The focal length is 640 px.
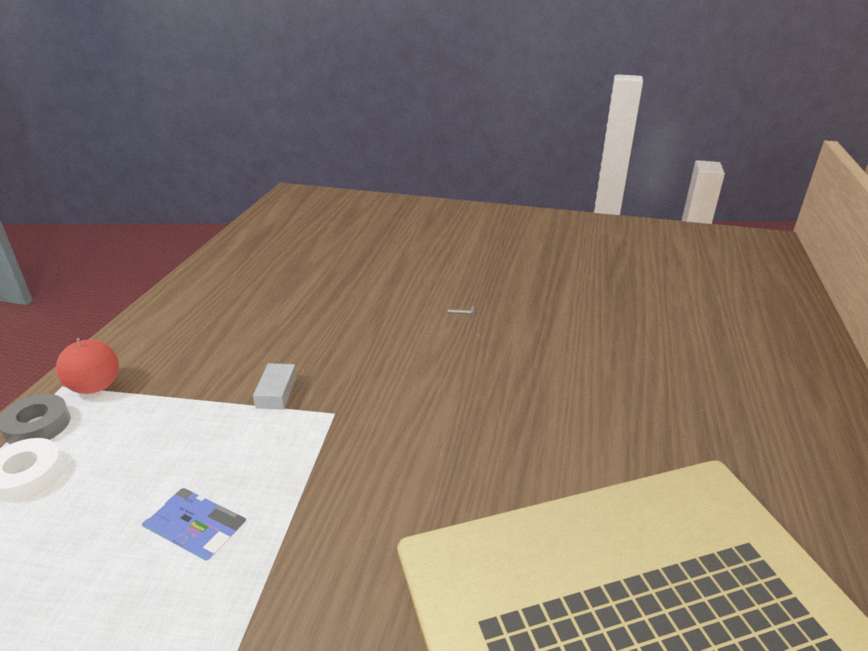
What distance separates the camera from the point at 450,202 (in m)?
1.276

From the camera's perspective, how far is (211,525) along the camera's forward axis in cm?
61.1

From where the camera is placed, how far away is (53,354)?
84.15 inches

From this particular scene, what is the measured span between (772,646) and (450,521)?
28.3 cm

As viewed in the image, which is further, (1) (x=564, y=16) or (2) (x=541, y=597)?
(1) (x=564, y=16)

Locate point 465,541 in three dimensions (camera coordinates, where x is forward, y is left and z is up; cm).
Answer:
(58.4, -2.9, -19.7)

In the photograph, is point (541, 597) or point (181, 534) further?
point (181, 534)

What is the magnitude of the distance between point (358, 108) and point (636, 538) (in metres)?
2.470

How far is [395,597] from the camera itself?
550 millimetres

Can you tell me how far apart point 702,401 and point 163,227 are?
2.769 m

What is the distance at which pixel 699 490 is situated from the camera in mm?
635

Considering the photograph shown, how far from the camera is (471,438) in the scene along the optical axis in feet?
2.339

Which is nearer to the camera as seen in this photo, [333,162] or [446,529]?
[446,529]

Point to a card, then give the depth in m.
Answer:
[194, 523], 0.613 m

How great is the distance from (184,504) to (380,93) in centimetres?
236.4

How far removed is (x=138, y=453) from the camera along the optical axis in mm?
693

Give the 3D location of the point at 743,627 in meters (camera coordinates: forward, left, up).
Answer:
(0.514, -0.249, -0.243)

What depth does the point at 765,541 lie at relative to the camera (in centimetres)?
58.4

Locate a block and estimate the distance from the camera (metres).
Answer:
(275, 386), 0.757 metres
